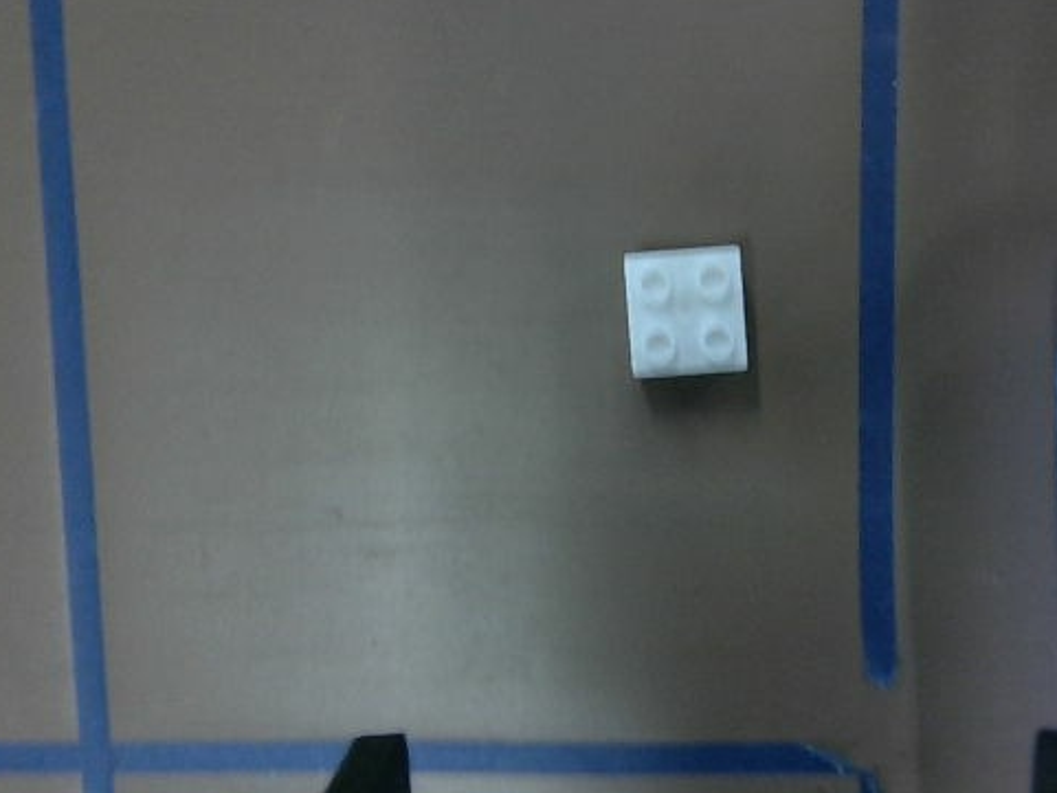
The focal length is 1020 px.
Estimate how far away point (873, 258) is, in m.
0.29
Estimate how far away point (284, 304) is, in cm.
30.0
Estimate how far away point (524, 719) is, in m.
0.31
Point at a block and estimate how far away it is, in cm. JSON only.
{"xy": [682, 291], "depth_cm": 27.8}
